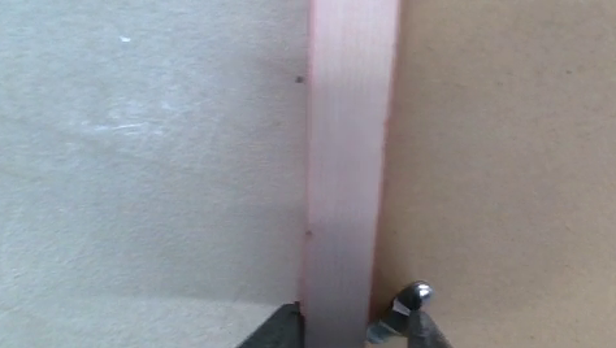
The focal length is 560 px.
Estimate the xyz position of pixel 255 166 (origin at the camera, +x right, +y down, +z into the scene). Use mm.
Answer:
(-12, -1, 137)

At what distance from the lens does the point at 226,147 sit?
13.4 centimetres

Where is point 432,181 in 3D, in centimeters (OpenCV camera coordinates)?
(3.1, 0.2, 13.7)

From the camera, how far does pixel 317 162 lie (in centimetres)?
13.2

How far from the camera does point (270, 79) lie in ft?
0.416

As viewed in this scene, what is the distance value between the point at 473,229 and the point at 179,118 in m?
0.078

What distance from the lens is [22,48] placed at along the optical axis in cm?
12.6

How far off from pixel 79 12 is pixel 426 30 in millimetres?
70

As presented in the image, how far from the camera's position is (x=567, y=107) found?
12.7 cm

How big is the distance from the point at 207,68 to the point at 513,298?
10.3cm

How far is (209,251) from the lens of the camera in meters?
0.148

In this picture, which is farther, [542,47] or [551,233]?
[551,233]

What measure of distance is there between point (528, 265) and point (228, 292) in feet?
0.274

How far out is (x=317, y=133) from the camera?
129mm

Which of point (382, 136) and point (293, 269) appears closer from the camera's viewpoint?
point (382, 136)

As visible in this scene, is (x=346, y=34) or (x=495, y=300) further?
(x=495, y=300)

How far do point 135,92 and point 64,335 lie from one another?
77 mm

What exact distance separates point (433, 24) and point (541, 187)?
0.168 ft

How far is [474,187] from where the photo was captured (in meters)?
0.137

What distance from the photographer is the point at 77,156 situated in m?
0.137

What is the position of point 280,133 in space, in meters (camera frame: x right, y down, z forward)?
(-0.006, -0.009, 0.132)
